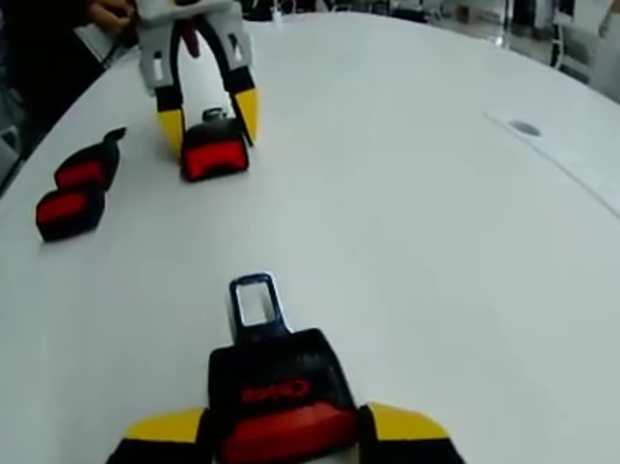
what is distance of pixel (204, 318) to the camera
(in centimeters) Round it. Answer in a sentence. It's roughly 16 centimetres from the lens.
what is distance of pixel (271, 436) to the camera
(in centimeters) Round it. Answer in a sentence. It's roughly 10 centimetres from the lens.
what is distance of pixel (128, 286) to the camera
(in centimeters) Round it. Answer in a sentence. It's roughly 18 centimetres from the lens.
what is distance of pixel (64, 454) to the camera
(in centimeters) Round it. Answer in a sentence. It's roughly 10 centimetres from the lens.
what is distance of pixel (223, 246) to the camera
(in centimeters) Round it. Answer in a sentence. It's roughly 20 centimetres from the lens.
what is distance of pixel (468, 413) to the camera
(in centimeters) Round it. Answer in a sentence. It's roughly 12 centimetres from the lens.
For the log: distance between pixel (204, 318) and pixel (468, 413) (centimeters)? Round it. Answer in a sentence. They're about 13 centimetres apart.
